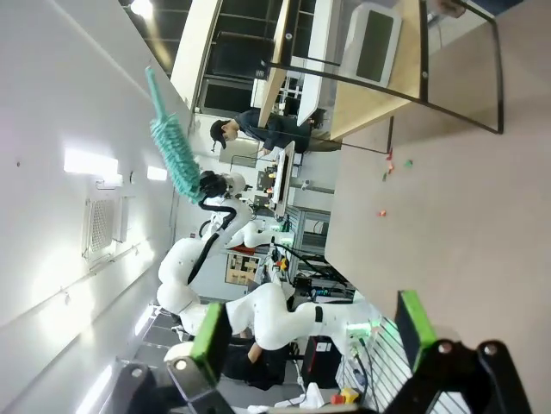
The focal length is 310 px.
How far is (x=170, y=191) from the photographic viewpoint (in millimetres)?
5286

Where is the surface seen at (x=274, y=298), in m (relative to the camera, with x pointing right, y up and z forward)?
(-0.007, -0.264, 0.937)

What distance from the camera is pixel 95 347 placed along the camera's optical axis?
268.5 cm

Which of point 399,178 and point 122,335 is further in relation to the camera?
point 122,335

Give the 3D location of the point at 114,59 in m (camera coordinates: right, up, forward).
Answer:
(-1.495, 1.427, 2.354)

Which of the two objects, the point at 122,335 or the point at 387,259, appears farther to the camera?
the point at 122,335

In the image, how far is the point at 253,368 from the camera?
269.8 cm

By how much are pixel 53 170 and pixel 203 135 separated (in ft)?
13.49

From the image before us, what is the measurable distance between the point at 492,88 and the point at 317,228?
275.7 cm

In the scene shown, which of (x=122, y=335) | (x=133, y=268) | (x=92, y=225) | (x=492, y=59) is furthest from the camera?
(x=133, y=268)

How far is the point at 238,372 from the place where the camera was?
2723 millimetres

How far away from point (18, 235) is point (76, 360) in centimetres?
147.5

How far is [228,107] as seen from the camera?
5.72 metres

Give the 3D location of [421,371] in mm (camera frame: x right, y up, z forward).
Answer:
(47, -51, 84)

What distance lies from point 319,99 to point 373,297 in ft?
4.50

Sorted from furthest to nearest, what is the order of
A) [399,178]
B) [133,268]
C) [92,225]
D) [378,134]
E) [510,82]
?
[133,268]
[92,225]
[378,134]
[399,178]
[510,82]

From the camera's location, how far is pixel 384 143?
2.580 ft

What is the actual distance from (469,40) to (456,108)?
13.6 centimetres

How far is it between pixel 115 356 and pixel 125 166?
235.4 centimetres

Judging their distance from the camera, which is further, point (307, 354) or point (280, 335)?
point (307, 354)

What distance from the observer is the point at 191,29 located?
503.9cm

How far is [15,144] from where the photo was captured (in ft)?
4.58

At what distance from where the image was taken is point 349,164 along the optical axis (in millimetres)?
1033
